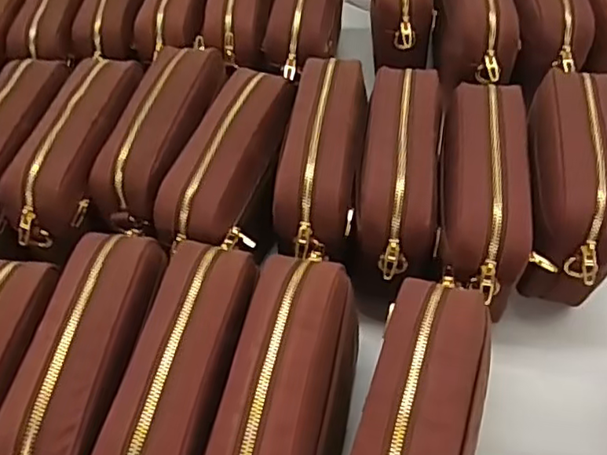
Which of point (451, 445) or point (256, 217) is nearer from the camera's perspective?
point (451, 445)

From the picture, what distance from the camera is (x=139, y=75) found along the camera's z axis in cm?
57.2

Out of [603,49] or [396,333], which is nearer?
[396,333]

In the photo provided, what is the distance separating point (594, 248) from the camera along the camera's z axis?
439mm

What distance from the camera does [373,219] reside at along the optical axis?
464mm

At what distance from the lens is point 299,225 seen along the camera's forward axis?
1.566 ft

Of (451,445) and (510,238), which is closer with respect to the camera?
(451,445)

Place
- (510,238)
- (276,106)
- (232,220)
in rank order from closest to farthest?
(510,238) < (232,220) < (276,106)

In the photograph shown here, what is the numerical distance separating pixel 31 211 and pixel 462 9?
0.43 meters

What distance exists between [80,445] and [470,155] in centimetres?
33.7

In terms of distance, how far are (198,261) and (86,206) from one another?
0.453 feet

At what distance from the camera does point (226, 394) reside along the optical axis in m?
0.38

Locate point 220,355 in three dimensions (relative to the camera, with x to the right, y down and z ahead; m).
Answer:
(-0.053, 0.081, 0.394)

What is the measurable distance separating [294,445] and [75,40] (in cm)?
47.4

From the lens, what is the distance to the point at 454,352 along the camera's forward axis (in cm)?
37.1

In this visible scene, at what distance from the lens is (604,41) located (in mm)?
584

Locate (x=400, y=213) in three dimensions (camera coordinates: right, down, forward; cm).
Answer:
(7.3, -1.0, 46.1)

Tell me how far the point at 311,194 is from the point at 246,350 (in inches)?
5.43

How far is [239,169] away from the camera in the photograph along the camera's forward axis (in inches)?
19.68

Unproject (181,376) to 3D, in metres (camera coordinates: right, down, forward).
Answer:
(-0.075, 0.092, 0.384)

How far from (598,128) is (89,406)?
0.42 meters

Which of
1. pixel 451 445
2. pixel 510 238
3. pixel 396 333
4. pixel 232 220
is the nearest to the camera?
pixel 451 445

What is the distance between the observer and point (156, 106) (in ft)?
1.75
